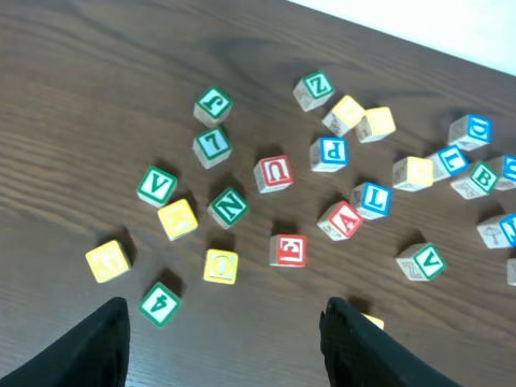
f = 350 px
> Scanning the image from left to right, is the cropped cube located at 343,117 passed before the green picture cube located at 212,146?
no
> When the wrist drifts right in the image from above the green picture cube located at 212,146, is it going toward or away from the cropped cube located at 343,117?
toward
